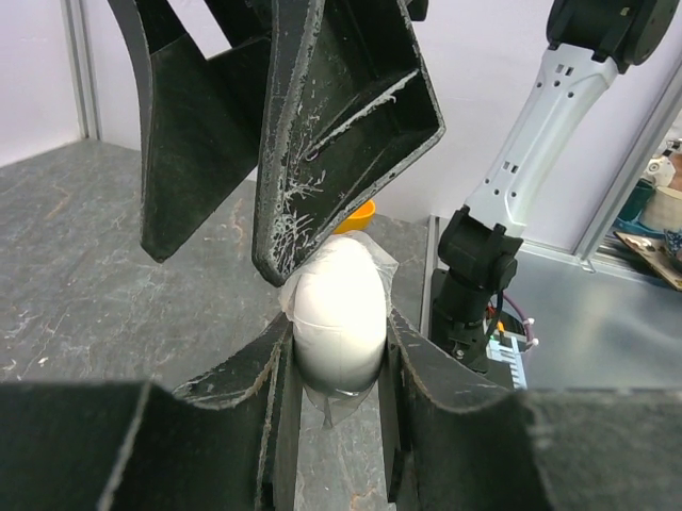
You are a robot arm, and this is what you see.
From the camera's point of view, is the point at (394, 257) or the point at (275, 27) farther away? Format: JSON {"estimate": "point at (394, 257)"}
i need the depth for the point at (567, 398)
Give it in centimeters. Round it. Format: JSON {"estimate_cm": 3}
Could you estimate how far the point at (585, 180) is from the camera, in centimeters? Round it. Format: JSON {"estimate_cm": 73}
